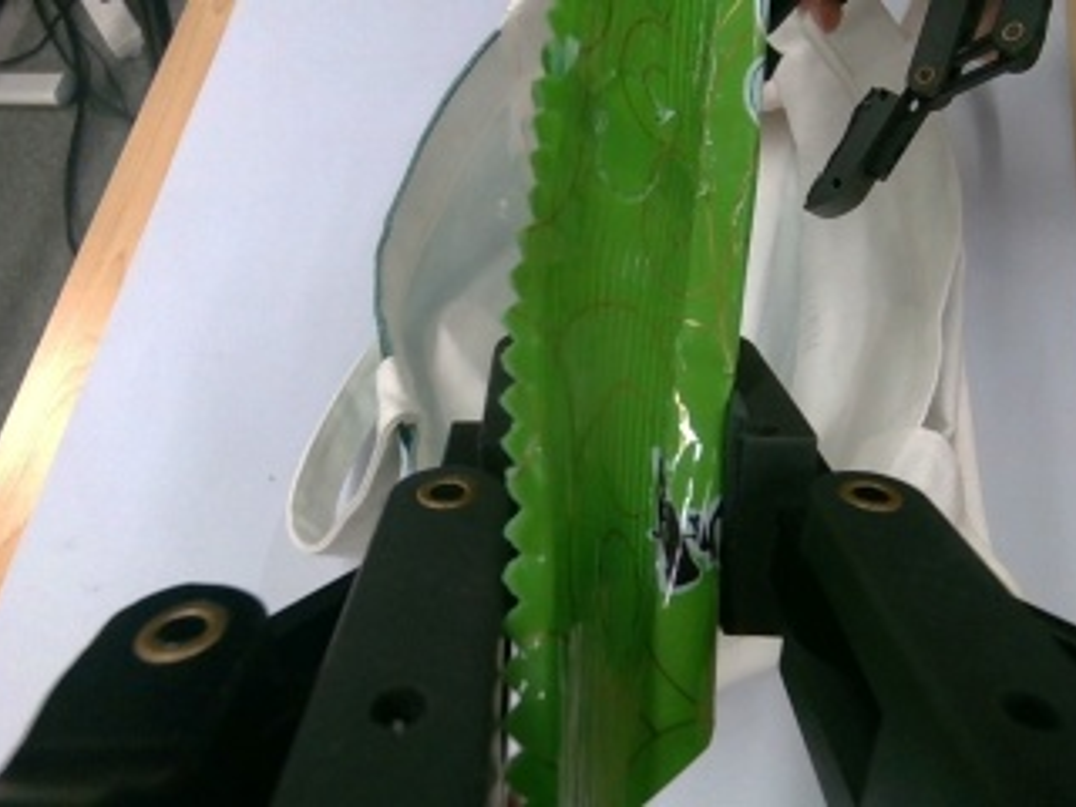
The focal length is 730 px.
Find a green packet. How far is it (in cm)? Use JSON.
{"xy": [630, 277], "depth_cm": 8.8}
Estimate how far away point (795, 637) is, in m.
0.08
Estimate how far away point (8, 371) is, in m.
1.24
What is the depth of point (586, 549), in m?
0.09
